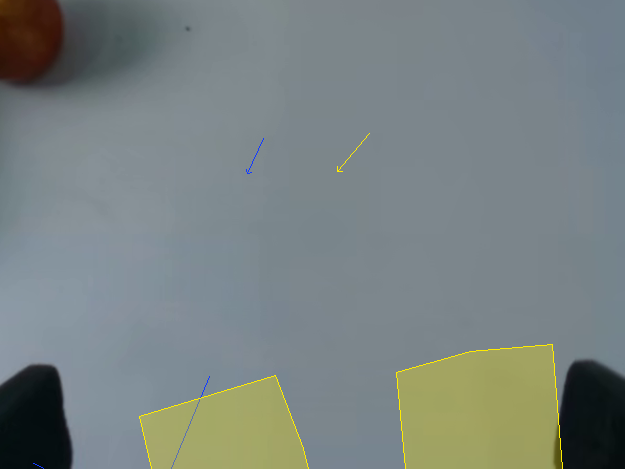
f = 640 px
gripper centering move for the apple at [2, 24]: 7 inches left, 1 inch up
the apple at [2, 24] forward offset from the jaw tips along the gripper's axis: 12 inches
